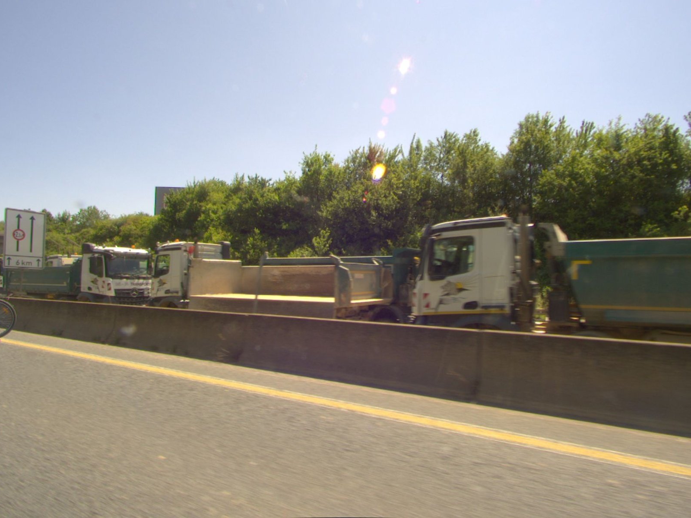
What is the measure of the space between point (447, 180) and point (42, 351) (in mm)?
32214

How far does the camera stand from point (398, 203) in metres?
35.9

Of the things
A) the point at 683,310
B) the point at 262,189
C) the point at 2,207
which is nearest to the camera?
the point at 683,310

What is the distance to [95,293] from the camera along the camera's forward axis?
1723 centimetres

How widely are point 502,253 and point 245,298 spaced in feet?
26.5

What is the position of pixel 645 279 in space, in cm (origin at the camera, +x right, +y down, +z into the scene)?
(467, 31, 663)

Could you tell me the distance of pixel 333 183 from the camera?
42681 millimetres

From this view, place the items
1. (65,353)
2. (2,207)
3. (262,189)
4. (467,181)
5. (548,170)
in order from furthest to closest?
1. (262,189)
2. (467,181)
3. (548,170)
4. (2,207)
5. (65,353)

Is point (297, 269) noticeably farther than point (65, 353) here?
Yes

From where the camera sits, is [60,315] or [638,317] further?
[60,315]

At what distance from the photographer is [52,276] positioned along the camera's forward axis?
1871 cm

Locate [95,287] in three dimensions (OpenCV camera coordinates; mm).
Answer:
(-10156, 1111, 17095)

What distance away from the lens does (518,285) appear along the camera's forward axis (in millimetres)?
8159

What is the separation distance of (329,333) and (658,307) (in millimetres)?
5081

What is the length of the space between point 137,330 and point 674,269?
32.1 ft

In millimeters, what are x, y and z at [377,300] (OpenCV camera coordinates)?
(918, 1157, 12222)

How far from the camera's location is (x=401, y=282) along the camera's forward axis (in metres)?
13.6

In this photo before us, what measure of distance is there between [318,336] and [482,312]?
327 cm

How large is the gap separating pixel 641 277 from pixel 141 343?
9165 millimetres

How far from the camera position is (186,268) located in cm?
1474

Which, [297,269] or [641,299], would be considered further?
[297,269]

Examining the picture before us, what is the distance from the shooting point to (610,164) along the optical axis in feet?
88.5

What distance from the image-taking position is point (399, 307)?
45.4 ft
